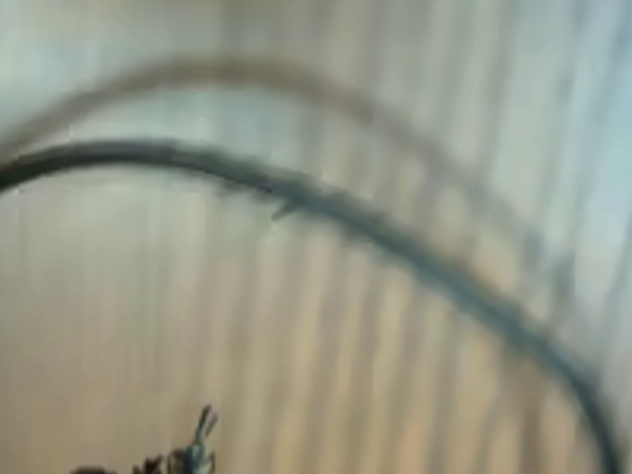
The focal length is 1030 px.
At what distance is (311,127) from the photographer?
19.7 cm

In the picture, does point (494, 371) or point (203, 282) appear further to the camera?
point (494, 371)

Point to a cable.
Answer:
(235, 169)

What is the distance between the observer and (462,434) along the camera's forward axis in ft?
0.775

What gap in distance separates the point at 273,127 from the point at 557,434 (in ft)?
0.323

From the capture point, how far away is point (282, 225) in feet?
0.673

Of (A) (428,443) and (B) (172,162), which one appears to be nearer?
(B) (172,162)

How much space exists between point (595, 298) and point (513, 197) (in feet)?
0.101

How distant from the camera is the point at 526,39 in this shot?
0.195 meters

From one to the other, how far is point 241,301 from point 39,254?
4.2cm

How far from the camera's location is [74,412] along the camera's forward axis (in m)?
0.219

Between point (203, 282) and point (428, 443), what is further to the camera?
point (428, 443)

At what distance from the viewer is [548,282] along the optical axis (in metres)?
0.221

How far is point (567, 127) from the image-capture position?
20.5 cm

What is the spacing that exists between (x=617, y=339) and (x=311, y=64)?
3.61 inches

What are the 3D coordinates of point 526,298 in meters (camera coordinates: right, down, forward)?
(0.042, 0.012, 0.222)

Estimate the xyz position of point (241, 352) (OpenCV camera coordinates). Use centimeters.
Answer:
(-1.6, 2.4, 21.8)

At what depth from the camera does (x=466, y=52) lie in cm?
19.4
